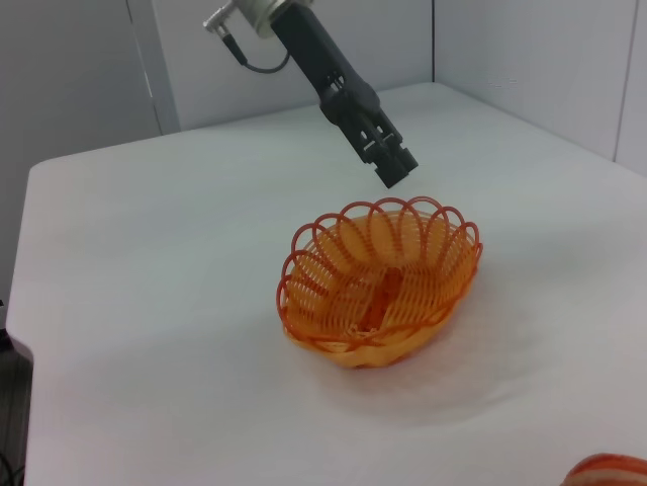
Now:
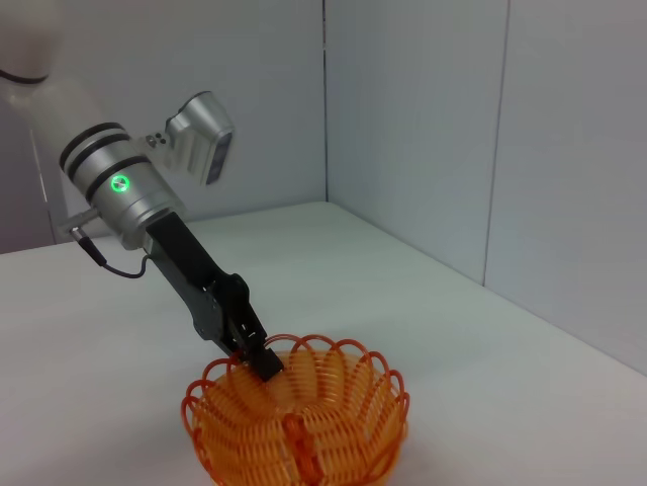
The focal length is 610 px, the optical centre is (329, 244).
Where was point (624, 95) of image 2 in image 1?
out of view
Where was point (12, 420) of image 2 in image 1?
[146, 289]
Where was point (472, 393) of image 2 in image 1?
[605, 268]
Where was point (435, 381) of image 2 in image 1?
[562, 256]
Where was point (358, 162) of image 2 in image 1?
[469, 34]
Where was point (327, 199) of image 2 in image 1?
[433, 80]
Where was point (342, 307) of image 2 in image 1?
[456, 186]
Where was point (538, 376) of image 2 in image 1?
out of view
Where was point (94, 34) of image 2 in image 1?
out of view
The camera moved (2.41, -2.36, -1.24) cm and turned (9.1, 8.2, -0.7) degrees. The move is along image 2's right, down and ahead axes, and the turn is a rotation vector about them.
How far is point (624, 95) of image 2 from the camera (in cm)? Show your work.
In image 1: out of view, so can't triangulate
Depth by eye ~ 46.6 cm
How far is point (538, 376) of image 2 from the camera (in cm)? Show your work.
In image 1: out of view, so can't triangulate
Depth by eye ~ 51.3 cm
